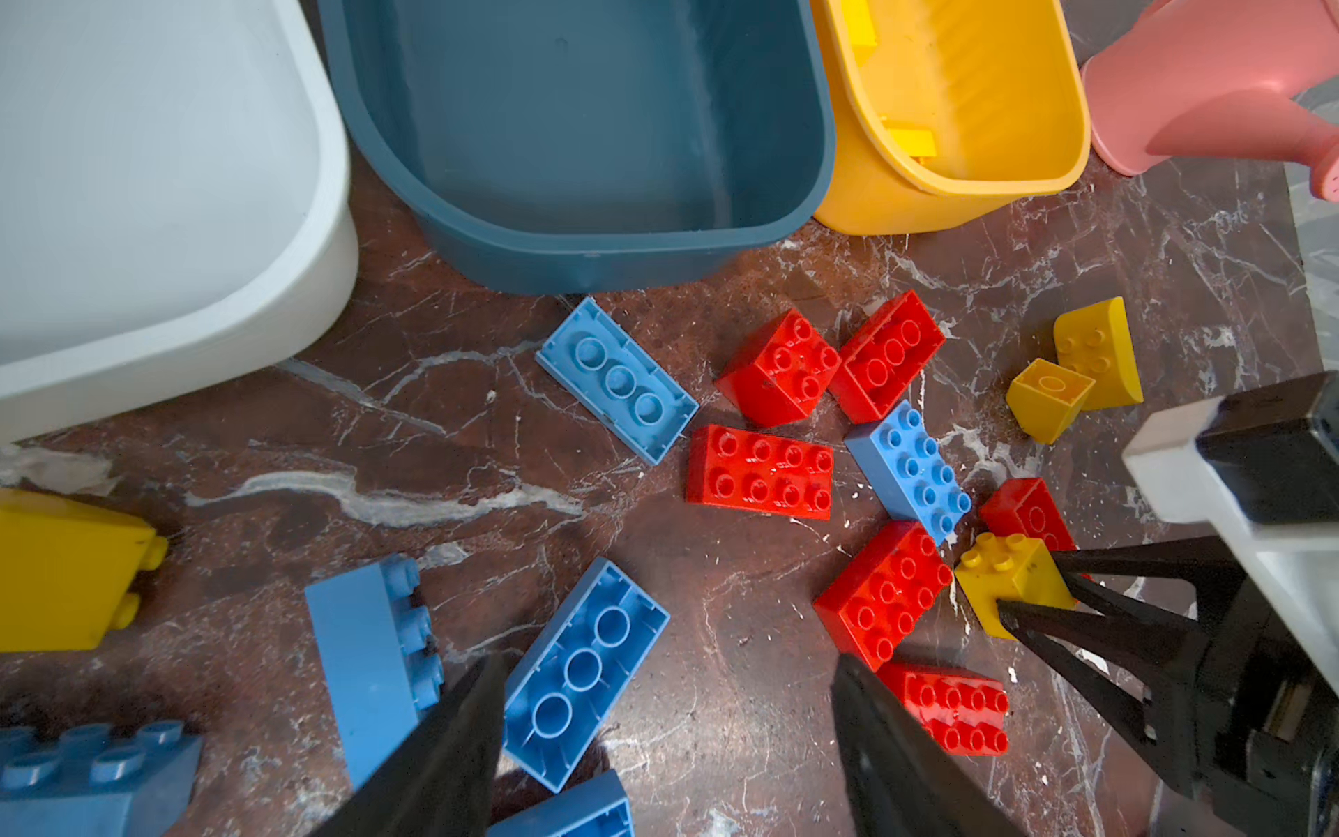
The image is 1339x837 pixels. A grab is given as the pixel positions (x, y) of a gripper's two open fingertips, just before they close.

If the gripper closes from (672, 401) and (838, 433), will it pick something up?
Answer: No

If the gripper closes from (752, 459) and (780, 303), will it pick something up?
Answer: Yes

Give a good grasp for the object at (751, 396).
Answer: [[676, 360], [840, 400]]

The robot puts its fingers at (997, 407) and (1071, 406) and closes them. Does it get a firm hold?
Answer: Yes

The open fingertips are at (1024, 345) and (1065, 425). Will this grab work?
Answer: Yes

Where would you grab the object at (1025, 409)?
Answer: [[1003, 421], [1058, 359]]

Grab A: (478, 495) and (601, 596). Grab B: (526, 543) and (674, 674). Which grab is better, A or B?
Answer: B

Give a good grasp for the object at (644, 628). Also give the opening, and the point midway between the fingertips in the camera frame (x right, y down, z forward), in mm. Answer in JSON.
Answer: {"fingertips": [[518, 606], [626, 697]], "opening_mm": 55, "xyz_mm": [-35, 84, 178]}

